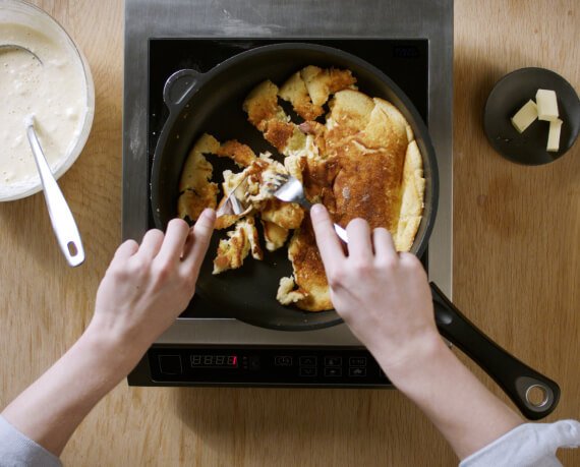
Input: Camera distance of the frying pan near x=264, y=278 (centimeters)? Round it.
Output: 68 centimeters
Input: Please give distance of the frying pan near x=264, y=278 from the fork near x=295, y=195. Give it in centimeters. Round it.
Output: 9 centimeters
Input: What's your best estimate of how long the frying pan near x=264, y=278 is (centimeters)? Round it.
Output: 48 centimeters
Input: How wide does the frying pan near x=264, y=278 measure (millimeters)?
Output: 271 millimeters
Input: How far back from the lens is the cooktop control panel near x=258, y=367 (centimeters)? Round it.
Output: 67 centimeters
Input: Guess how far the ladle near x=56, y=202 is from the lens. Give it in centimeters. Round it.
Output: 64 centimeters
